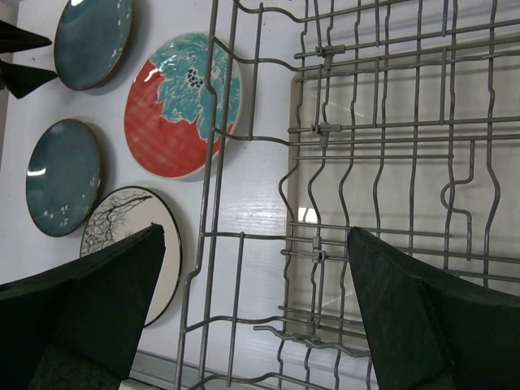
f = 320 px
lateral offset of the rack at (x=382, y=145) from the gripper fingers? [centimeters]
Right: 11.6 centimeters.
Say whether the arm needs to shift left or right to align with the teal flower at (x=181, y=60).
Left.
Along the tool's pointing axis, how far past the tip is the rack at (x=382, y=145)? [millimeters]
153 millimeters.
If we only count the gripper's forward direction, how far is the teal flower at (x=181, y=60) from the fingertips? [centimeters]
38.0 centimeters.
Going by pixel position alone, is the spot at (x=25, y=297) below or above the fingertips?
Below.
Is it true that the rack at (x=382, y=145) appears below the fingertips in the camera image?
No.
